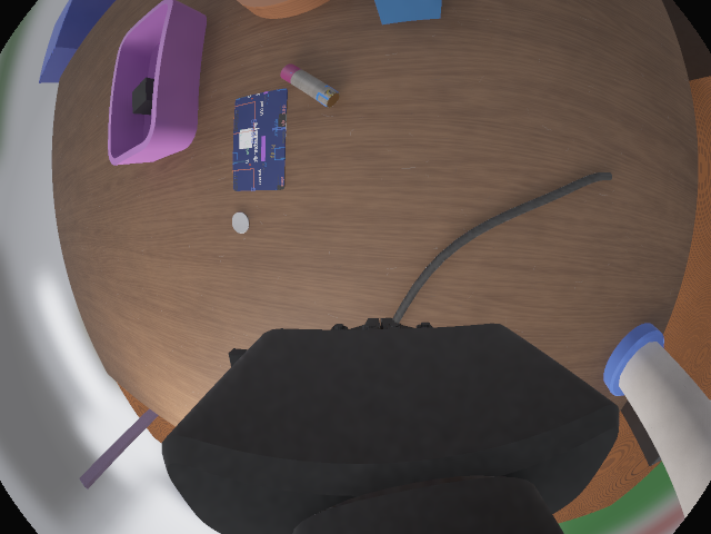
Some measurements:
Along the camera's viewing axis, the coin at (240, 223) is 8.4 inches out.
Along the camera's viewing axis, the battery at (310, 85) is 5.9 inches out.
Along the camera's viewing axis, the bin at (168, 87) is 5.7 inches out.
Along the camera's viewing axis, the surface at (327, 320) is 8.9 inches out.
